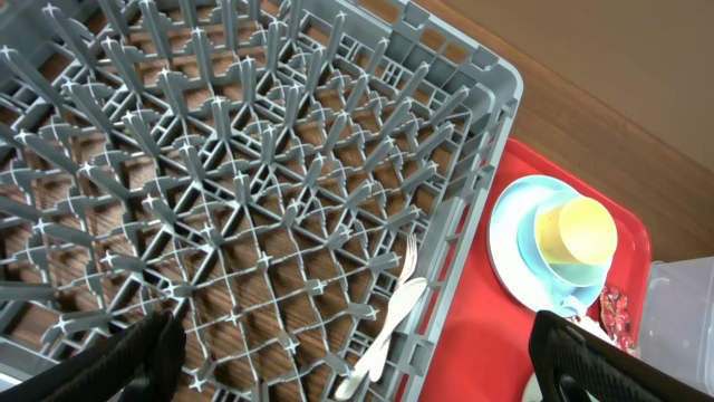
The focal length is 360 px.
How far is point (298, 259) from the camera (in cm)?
38.8
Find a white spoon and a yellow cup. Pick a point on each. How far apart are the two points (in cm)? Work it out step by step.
White spoon: pixel (405, 297), depth ~ 35.4 cm
Yellow cup: pixel (576, 230), depth ~ 39.2 cm
Difference across the image ~ 20.1 cm
Depth difference = 39.2 - 35.4 = 3.8 cm
Distance = sqrt(difference across the image**2 + depth difference**2) = sqrt(20.1**2 + 3.8**2) = 20.5 cm
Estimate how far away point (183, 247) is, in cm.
36.4
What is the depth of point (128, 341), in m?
0.075
